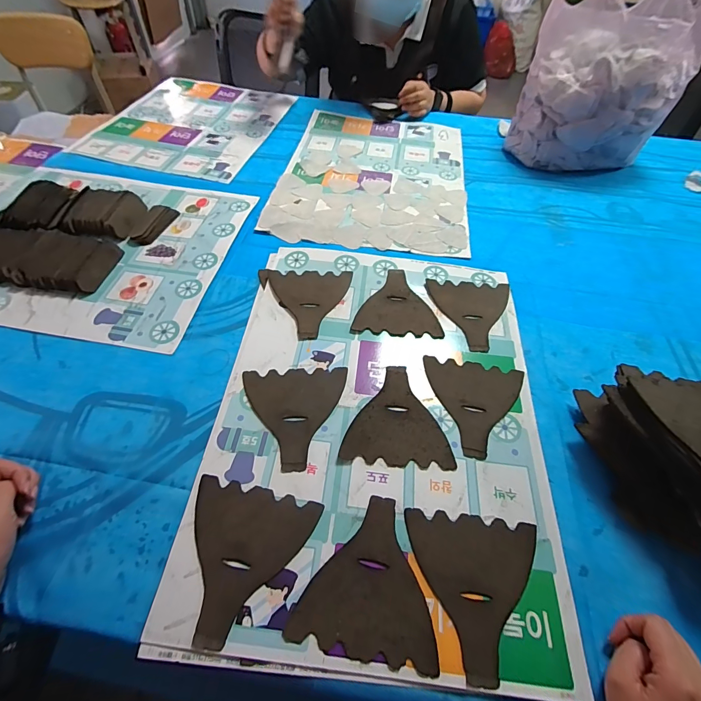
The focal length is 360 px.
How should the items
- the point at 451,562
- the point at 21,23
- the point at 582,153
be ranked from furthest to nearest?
the point at 21,23
the point at 582,153
the point at 451,562

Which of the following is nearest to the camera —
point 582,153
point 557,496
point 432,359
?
point 557,496

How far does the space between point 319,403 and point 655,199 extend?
83.9 cm

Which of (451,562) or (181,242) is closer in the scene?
(451,562)

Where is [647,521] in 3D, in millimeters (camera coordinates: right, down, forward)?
(303, 174, 366)

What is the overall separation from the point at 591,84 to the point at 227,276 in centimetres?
76.9

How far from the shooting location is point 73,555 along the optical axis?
1.124 ft

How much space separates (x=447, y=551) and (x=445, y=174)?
729 millimetres

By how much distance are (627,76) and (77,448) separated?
1.058 metres

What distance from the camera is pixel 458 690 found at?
30.1cm

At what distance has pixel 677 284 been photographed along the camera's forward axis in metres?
0.606

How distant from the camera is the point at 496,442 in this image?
0.427m

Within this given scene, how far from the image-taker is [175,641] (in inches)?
12.15

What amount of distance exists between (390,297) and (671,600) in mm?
457

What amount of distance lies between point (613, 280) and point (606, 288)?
2.9cm

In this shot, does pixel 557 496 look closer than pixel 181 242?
Yes

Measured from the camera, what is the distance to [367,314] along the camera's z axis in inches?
20.91

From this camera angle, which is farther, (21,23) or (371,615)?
(21,23)

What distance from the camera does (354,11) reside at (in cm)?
90.1

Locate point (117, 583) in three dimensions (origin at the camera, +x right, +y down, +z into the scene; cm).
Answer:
(-21.7, 21.7, 33.3)

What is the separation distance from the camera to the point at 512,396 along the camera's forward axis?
1.509 feet

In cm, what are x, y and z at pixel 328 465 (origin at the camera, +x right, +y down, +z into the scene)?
(-2.4, 12.9, 40.3)

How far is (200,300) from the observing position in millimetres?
541
